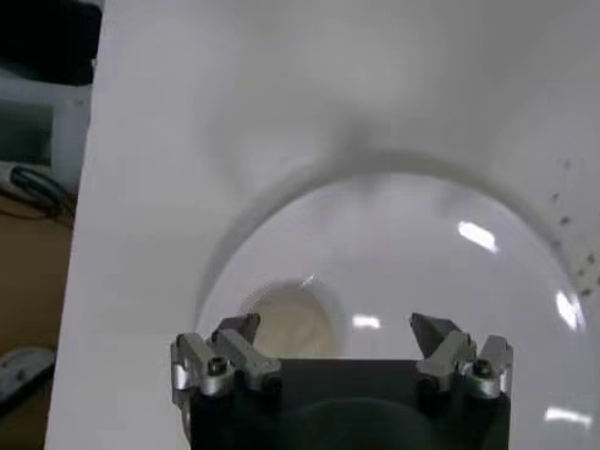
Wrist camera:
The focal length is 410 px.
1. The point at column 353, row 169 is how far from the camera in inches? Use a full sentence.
Relative to the camera, the point at column 353, row 169 sits at a depth of 13.2 inches.
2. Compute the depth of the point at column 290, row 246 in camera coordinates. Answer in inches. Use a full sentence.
Looking through the camera, the point at column 290, row 246 is about 12.4 inches away.
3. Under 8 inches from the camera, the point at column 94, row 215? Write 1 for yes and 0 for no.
0
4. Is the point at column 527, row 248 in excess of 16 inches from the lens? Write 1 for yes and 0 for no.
0
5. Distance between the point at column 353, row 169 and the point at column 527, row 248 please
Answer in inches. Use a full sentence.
Taking depth into account, the point at column 353, row 169 and the point at column 527, row 248 are 6.0 inches apart.
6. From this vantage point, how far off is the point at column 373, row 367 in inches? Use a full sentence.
Judging by eye, the point at column 373, row 367 is 6.3 inches from the camera.
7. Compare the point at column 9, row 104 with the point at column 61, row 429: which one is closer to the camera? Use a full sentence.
When the point at column 9, row 104 and the point at column 61, row 429 are compared by distance to the camera, the closer is the point at column 61, row 429.
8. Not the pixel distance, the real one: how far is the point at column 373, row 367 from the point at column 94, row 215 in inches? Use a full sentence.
Taking depth into account, the point at column 373, row 367 and the point at column 94, row 215 are 10.5 inches apart.
